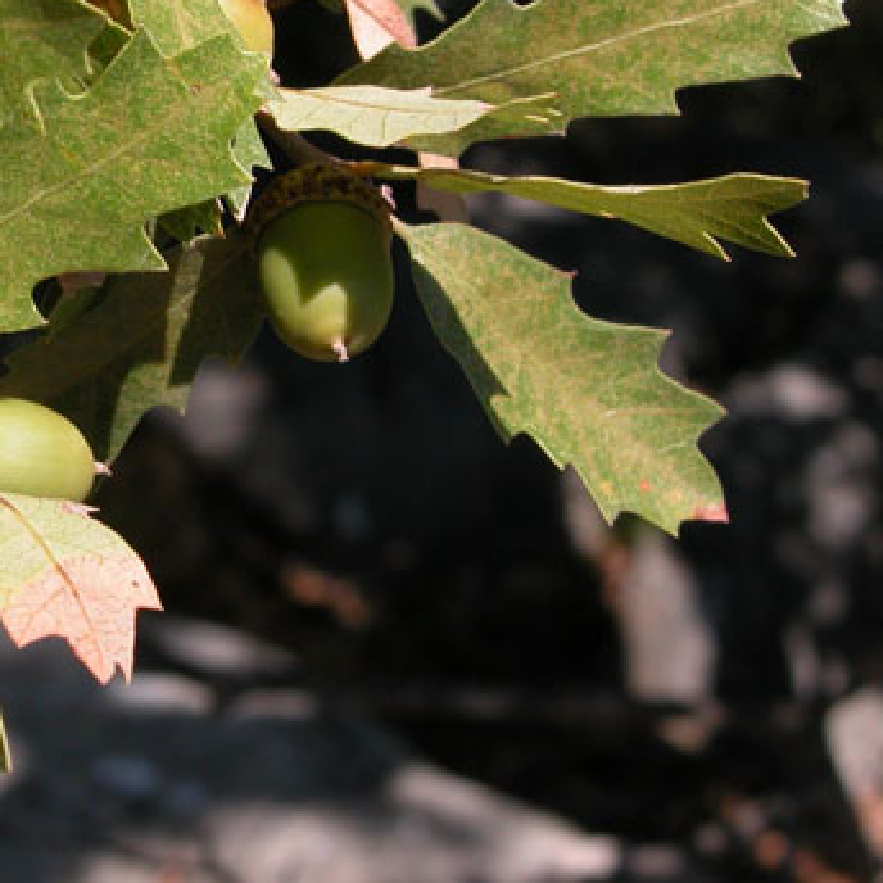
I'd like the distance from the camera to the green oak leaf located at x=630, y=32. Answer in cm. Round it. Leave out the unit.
26
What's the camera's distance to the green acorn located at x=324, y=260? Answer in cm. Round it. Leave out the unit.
27
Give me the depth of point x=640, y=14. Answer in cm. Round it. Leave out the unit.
26
